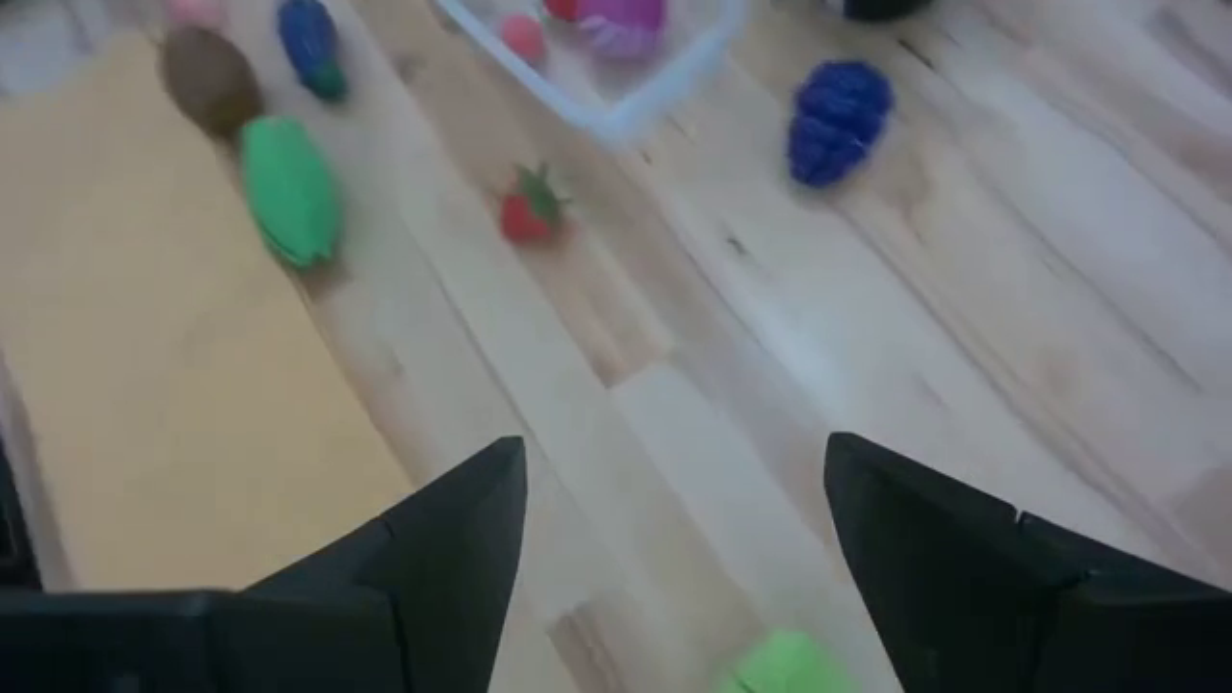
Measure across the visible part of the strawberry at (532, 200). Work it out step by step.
Physical size ≈ 3.6 cm
Edge pixels: (532, 172), (532, 239)
Apparent size = 239 − 172 = 67 px
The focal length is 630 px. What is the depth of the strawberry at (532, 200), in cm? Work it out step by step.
Depth = focal length × physical size ÷ apparent size = 630 × 3.6 ÷ 67 = 33.9 cm
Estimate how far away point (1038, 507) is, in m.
0.281
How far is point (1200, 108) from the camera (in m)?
0.323
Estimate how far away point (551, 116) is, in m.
0.382
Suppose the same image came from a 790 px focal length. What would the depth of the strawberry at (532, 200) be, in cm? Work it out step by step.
Depth = focal length × physical size ÷ apparent size = 790 × 3.6 ÷ 67 = 42.4 cm
